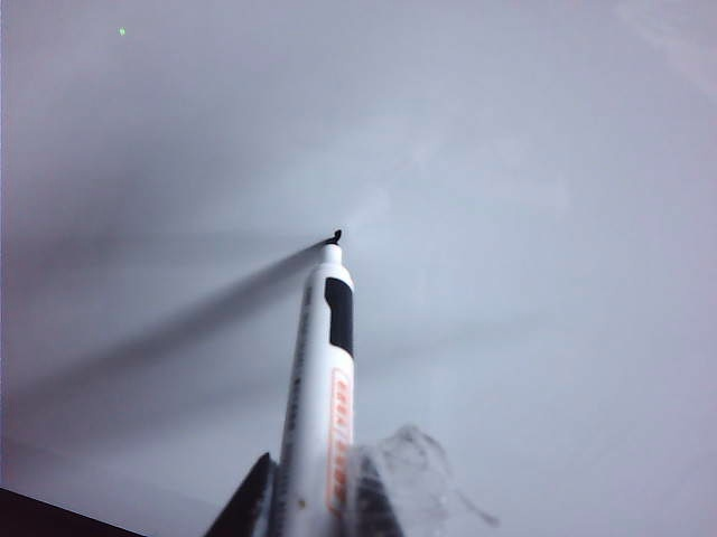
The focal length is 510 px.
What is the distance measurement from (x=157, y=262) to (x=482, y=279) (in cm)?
12.4

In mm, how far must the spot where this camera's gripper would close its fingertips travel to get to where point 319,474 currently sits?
2

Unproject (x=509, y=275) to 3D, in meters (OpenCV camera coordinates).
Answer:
(0.050, 0.003, 0.176)

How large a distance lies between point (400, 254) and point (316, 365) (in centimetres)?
6.5

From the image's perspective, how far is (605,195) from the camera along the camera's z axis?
0.154 metres

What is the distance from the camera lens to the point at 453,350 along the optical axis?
197 millimetres

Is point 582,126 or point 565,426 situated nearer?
point 582,126

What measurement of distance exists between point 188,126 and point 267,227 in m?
0.041

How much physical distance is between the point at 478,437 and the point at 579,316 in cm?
7.3

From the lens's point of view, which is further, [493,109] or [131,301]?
[131,301]

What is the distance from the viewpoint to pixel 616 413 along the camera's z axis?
0.203 metres

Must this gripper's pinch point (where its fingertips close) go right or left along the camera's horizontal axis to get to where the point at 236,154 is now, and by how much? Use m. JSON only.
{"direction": "left", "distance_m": 0.033}

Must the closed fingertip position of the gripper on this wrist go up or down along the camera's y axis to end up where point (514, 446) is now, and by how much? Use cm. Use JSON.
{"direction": "down", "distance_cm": 4.1}

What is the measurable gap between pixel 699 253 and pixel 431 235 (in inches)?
3.27

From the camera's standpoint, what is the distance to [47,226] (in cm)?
19.0

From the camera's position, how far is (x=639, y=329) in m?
0.179

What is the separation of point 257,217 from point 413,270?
58mm

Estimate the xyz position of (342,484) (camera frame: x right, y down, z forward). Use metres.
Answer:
(-0.004, 0.037, 0.087)

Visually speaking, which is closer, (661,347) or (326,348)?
(326,348)

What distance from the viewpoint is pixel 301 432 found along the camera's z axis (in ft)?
0.344

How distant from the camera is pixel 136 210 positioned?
0.183 metres

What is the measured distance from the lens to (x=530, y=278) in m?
0.175

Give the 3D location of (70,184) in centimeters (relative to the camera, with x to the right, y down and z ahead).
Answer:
(-10.4, -2.9, 18.0)

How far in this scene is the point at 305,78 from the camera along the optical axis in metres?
0.149

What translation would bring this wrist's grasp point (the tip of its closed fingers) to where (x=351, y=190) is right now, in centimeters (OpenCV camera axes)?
(0.4, -6.2, 7.1)
